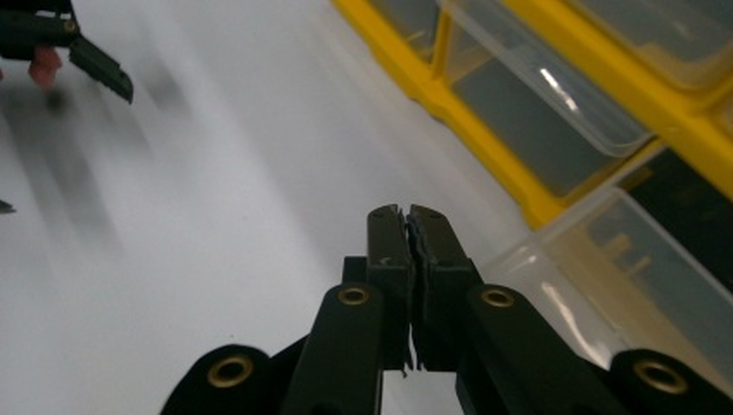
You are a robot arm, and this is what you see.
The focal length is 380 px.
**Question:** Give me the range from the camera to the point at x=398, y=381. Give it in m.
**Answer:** 0.207 m

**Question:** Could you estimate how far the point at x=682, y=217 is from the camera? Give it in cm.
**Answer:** 21.0 cm

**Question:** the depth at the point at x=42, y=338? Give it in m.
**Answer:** 0.225 m

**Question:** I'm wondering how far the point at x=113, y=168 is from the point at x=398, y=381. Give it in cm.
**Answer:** 24.2 cm

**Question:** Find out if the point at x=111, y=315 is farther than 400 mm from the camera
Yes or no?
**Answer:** No

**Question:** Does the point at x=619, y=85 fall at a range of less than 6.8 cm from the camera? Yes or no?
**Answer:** No

